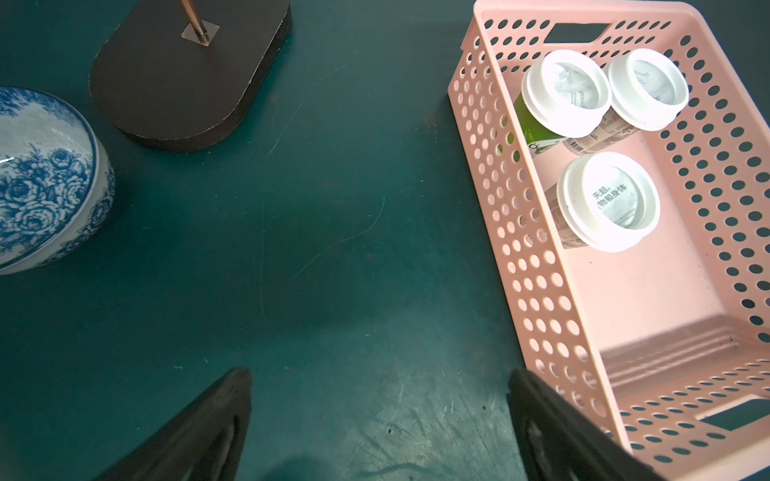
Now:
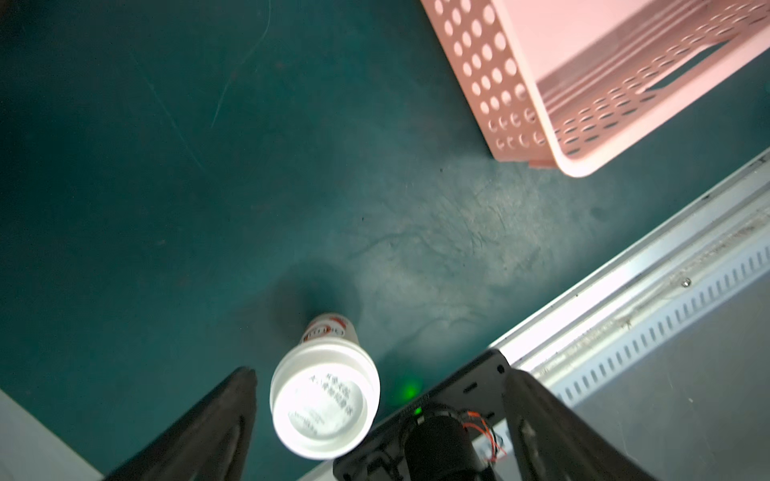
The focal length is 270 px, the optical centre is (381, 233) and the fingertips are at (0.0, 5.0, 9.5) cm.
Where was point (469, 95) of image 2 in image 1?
[520, 330]
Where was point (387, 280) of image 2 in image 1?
out of view
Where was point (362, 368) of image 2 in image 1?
out of view
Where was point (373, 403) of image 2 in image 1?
out of view
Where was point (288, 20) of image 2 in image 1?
[388, 227]
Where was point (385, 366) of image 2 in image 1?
out of view
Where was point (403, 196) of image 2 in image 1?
[439, 420]
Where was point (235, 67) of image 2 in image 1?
[334, 242]
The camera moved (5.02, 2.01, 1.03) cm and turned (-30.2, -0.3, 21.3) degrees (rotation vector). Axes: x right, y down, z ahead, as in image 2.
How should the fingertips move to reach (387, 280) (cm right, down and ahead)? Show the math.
Match in image 1: out of view, so can't triangulate
Estimated depth ≈ 23.9 cm
Right of the camera ≈ 0.6 cm
Down from the camera ≈ 3.9 cm
Offset = (right, down, depth) - fingertips = (0.6, 3.9, 23.9) - (0.0, 5.0, 9.5) = (0.6, -1.1, 14.4) cm
Between the fingers? no
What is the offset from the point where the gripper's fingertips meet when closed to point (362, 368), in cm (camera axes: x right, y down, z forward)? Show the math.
Match in image 1: out of view, so can't triangulate
Estimated depth ≈ 16.9 cm
Right of the camera ≈ -1.2 cm
Down from the camera ≈ 7.9 cm
Offset = (right, down, depth) - fingertips = (-1.2, 7.9, 16.9) - (0.0, 5.0, 9.5) = (-1.2, 2.9, 7.4) cm
Between the fingers? no
